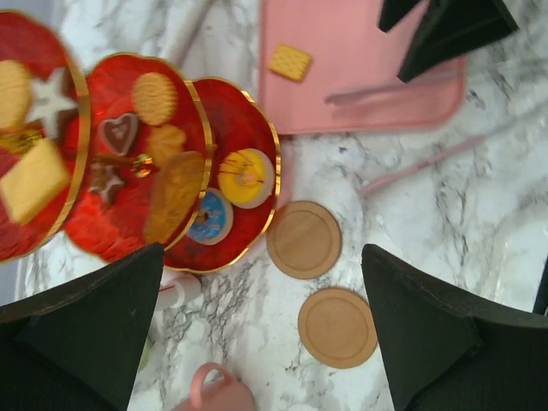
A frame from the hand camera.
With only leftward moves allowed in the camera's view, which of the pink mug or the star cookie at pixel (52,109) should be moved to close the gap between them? The pink mug
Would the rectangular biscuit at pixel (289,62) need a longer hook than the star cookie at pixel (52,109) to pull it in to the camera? Yes
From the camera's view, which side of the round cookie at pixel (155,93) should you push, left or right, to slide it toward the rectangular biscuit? Left
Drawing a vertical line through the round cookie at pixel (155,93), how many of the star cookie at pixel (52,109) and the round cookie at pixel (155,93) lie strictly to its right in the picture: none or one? None
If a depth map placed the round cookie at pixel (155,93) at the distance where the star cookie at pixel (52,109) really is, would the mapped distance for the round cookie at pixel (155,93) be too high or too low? Too low
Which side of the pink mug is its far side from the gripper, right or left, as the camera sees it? Left
